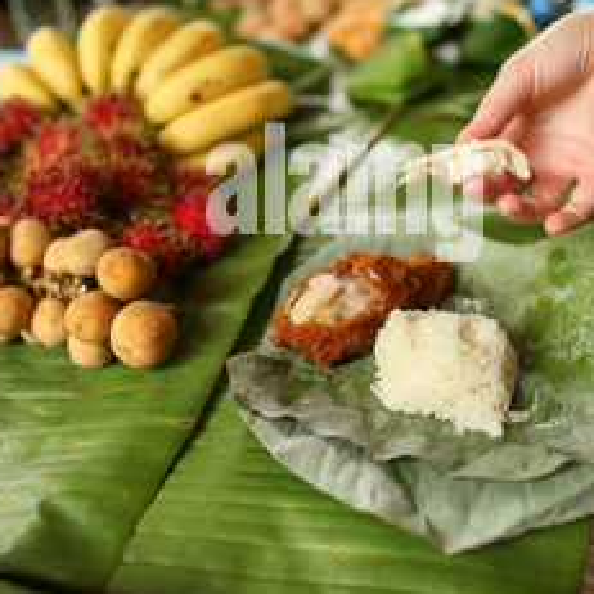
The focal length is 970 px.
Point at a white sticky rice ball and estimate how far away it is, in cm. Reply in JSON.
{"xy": [446, 369], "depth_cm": 54.8}
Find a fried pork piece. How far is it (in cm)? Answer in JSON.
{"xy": [356, 302], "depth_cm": 61.5}
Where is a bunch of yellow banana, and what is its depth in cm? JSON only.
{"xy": [158, 78], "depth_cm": 82.3}
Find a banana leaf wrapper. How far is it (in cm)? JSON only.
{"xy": [554, 394], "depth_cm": 57.1}
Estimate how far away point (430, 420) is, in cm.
55.8
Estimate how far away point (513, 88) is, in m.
0.618
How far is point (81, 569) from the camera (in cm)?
50.4
